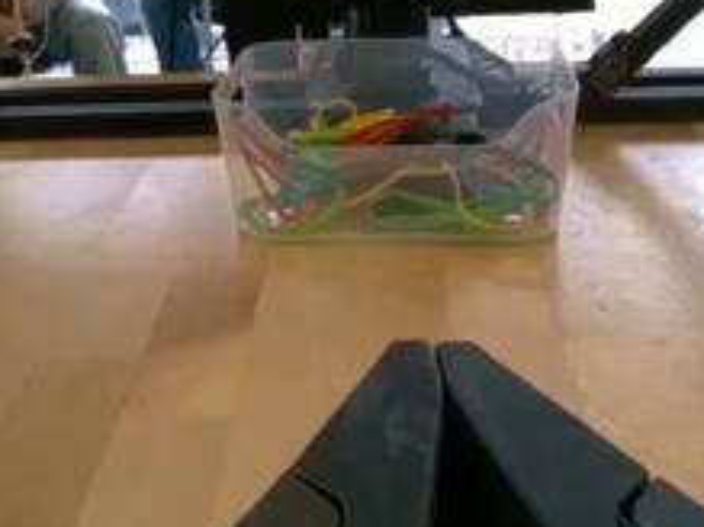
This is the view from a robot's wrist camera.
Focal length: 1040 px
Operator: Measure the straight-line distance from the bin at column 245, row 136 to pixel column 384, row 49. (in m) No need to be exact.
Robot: 0.13 metres
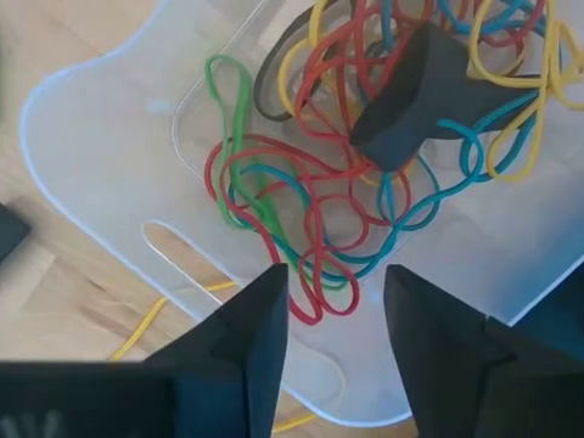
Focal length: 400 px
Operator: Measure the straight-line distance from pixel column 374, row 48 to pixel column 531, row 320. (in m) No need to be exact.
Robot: 0.14 metres
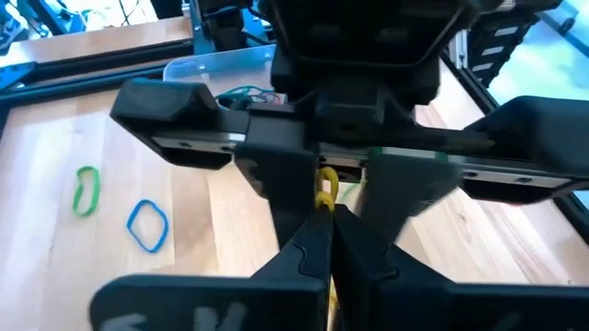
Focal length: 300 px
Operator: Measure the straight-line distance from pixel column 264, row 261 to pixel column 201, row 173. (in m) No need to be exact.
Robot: 0.15 metres
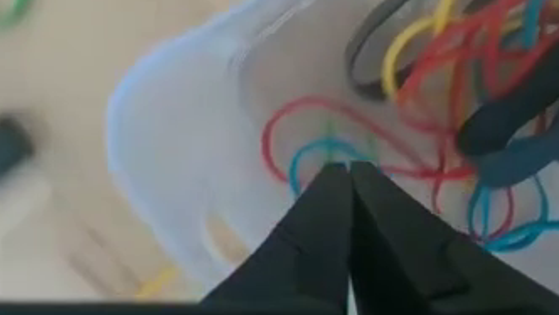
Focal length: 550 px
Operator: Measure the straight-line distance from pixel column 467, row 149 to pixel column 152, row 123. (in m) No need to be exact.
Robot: 0.11 metres
